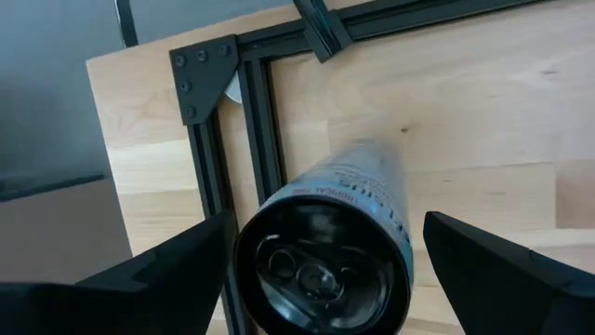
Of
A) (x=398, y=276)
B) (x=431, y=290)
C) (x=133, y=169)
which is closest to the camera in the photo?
(x=398, y=276)

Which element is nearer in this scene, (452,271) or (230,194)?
(452,271)

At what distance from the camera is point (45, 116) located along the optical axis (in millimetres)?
1557

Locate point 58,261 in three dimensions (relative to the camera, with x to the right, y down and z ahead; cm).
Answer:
(-91.2, 34.0, 112.2)

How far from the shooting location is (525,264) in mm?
65

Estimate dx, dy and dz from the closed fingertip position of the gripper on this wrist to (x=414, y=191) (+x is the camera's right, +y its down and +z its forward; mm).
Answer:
(77, -3, 120)

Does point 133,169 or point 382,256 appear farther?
point 133,169

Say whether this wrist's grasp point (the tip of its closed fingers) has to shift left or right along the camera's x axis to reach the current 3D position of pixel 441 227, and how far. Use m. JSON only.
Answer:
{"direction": "right", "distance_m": 0.034}

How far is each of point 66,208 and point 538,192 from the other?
1489mm

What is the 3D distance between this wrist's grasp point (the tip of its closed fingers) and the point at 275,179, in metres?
0.141

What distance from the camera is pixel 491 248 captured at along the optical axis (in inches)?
2.91

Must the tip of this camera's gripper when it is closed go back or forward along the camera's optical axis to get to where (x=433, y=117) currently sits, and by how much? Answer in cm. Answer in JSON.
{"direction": "forward", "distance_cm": 10.5}

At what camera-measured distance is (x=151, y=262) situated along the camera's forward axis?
67 millimetres

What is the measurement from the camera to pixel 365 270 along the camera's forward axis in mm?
84

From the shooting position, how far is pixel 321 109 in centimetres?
23.9

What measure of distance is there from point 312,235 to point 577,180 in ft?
0.687

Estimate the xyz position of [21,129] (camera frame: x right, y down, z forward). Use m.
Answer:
(-1.520, -0.223, 1.628)

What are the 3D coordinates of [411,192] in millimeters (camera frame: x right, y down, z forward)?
(85, 16, 230)

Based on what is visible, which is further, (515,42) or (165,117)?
(165,117)

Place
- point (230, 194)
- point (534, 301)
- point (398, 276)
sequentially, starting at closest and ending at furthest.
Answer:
point (534, 301) < point (398, 276) < point (230, 194)

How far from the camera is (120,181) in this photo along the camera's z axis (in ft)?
1.043

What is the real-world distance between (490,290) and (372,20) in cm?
18.6

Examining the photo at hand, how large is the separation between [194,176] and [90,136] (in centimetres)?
154.0

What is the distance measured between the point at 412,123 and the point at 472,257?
0.156m

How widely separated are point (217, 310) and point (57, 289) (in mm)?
294

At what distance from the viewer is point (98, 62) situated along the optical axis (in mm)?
298

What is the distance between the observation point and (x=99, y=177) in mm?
1411
